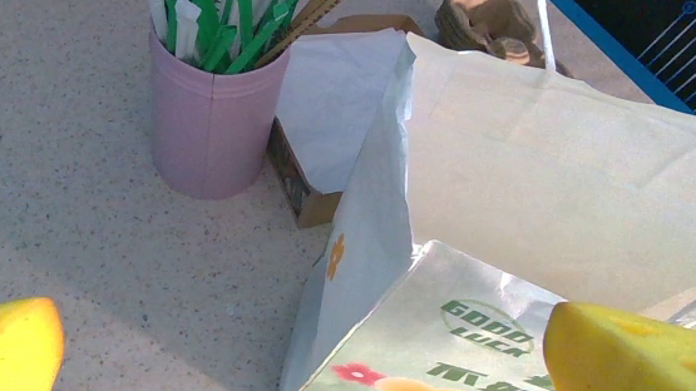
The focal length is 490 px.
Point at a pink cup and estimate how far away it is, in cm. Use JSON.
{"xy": [212, 120], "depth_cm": 35.5}
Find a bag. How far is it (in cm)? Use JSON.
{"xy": [513, 189], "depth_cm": 27.3}
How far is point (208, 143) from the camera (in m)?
0.38
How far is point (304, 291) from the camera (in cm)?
39.2
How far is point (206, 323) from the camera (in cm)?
37.3
